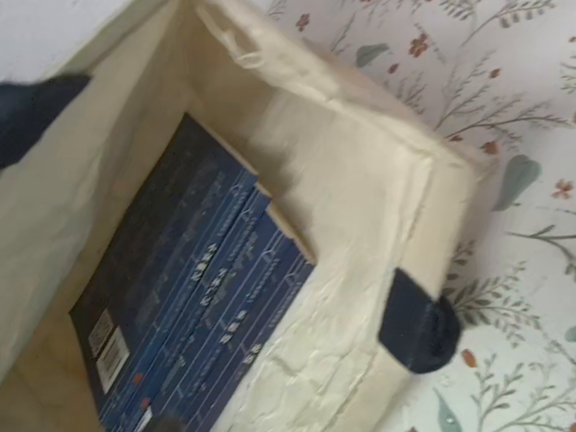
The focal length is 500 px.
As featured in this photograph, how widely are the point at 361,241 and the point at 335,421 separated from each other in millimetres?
90

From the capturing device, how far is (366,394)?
0.863ft

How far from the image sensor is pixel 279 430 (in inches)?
11.61

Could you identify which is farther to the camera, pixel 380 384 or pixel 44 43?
pixel 44 43

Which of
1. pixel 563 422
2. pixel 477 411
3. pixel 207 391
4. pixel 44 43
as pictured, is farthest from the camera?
pixel 44 43

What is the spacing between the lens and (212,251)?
369 millimetres

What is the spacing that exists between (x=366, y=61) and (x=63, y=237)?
0.718ft

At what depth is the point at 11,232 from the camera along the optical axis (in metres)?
0.246

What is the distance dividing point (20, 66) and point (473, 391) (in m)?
0.768

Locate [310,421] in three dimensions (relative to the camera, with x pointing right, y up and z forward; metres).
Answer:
(0.015, -0.101, 0.281)

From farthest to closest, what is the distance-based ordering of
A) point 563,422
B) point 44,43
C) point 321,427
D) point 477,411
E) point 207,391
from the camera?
point 44,43
point 207,391
point 321,427
point 477,411
point 563,422

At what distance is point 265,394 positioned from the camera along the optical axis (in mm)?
317

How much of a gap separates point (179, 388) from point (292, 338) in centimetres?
8.9

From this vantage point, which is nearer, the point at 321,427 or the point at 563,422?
the point at 563,422

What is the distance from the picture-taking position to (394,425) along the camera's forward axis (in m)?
0.270

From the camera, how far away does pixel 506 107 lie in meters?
0.262

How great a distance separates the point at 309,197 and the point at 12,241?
0.541 feet

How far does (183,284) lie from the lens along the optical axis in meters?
0.381

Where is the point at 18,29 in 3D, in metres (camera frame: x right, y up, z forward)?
(-0.334, 0.230, 0.728)

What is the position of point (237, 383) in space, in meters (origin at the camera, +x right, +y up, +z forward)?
(-0.026, -0.095, 0.333)

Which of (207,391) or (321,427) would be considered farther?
(207,391)

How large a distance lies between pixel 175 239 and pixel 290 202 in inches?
3.73

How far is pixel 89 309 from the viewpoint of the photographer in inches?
18.15
